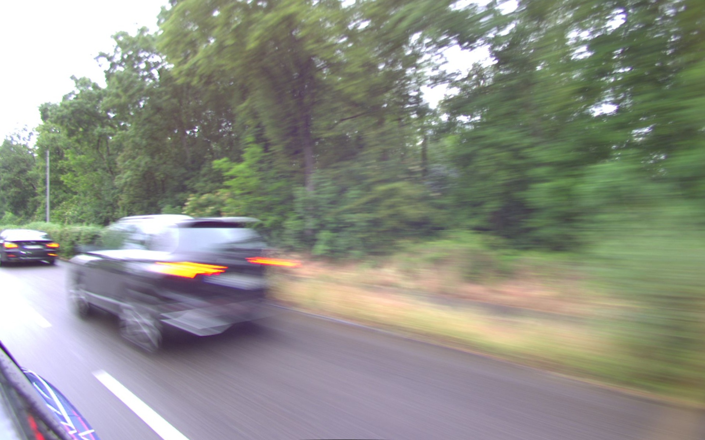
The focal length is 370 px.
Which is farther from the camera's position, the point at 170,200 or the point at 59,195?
the point at 59,195

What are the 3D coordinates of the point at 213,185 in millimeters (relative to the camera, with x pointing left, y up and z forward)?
(9652, 2330, 26441)

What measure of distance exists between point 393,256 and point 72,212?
46.3 m

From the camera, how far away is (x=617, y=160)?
29.3 ft

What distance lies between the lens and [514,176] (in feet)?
38.5

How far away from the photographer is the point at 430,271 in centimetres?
982

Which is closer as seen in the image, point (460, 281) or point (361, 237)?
point (460, 281)

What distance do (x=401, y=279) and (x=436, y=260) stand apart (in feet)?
3.70

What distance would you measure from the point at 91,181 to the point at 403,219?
121 ft

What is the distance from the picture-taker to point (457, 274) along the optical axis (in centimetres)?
977

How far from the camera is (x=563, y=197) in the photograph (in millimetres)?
10373

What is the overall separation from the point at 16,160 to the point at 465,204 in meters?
72.1

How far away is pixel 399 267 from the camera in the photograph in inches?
492

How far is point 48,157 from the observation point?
45260 millimetres

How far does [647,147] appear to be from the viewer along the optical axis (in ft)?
32.8

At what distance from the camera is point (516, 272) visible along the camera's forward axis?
10333 millimetres

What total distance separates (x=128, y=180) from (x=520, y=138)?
89.9 ft

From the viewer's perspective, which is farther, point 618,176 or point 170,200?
point 170,200

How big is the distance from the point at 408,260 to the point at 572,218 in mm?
4881

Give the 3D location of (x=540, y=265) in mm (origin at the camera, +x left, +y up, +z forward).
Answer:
(-5238, -1224, 9905)

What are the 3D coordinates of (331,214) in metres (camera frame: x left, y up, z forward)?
(0.62, 0.16, 14.64)

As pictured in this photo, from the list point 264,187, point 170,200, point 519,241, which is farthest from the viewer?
point 170,200

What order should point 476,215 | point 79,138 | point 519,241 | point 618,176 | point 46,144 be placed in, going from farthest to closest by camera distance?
point 46,144 → point 79,138 → point 476,215 → point 519,241 → point 618,176
